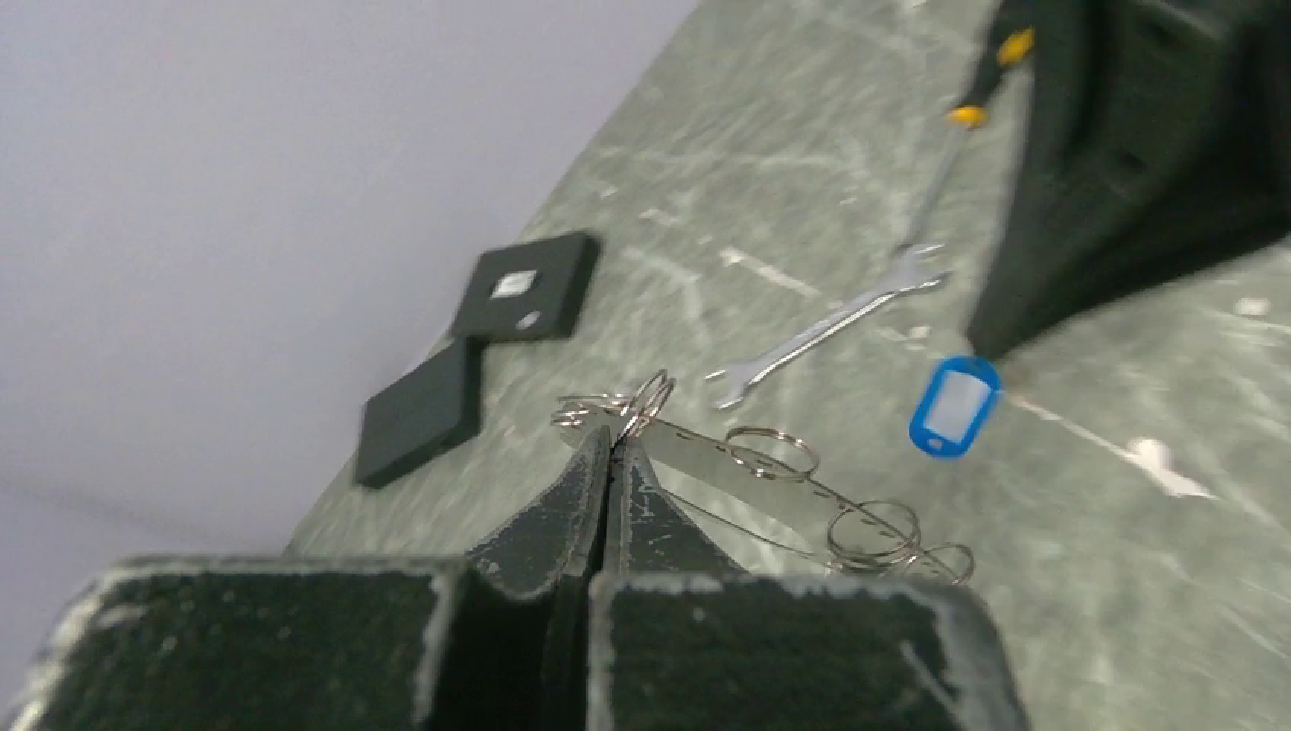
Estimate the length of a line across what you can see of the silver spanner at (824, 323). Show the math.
Physical size ≈ 14.2 cm
Opposite edges: (725, 382), (922, 265)
Size in pixels = √((922 - 725)² + (382 - 265)²) = 229 px
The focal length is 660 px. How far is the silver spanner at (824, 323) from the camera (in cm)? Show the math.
Depth = focal length · physical size / size in pixels = 660 · 14.2 / 229 = 40.9 cm
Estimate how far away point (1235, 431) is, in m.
0.272
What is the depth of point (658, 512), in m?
0.098
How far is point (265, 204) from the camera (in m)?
0.575
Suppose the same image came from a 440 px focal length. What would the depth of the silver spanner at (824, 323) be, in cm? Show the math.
Depth = focal length · physical size / size in pixels = 440 · 14.2 / 229 = 27.3 cm
